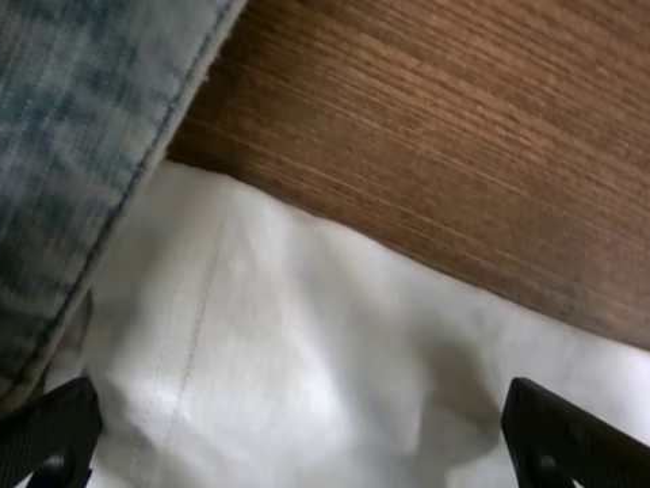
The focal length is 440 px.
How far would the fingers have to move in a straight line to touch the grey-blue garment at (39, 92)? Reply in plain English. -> It's 7.6 cm.
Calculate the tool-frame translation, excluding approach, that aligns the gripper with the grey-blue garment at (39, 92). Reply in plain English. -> It's 4.3 cm left and 6.3 cm up.
